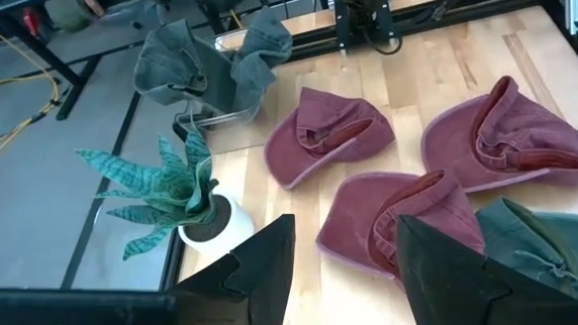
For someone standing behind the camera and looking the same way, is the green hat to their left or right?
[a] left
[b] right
b
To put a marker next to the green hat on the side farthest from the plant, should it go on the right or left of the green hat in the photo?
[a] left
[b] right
b
